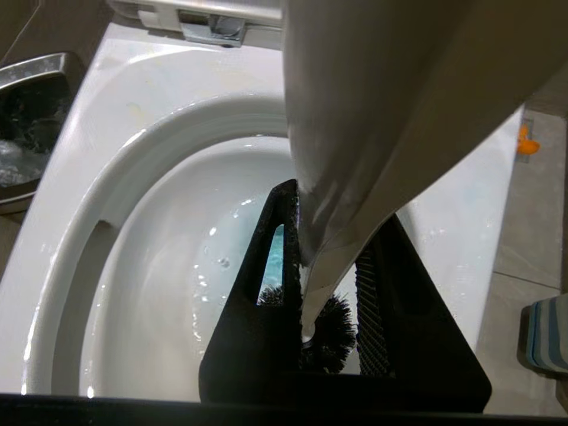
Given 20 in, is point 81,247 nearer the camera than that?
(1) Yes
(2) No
1

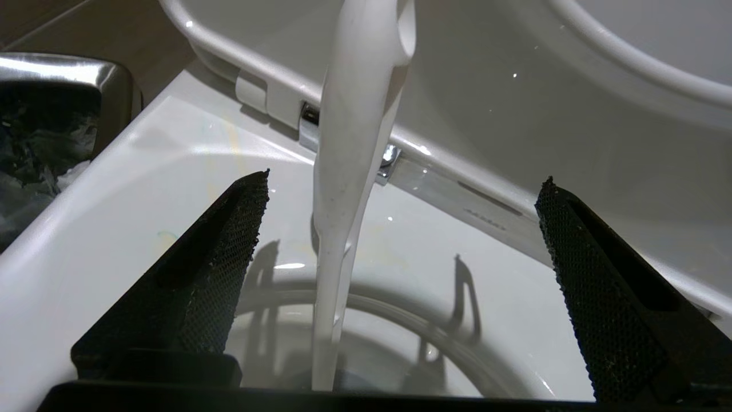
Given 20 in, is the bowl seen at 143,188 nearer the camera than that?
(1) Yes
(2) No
1

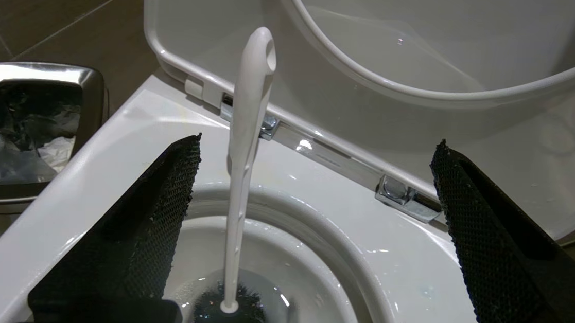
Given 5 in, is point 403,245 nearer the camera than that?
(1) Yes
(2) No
2

